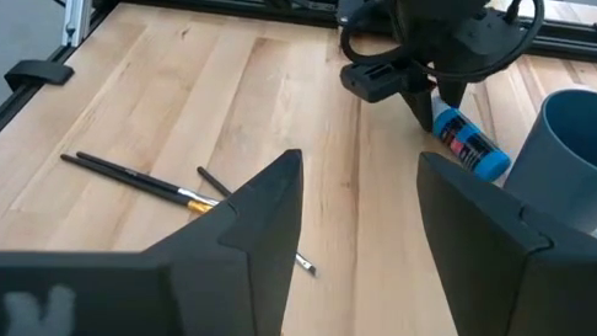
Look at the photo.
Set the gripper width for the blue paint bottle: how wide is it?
I'd estimate 3.1 centimetres.

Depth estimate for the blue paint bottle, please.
The depth is 35.3 centimetres.

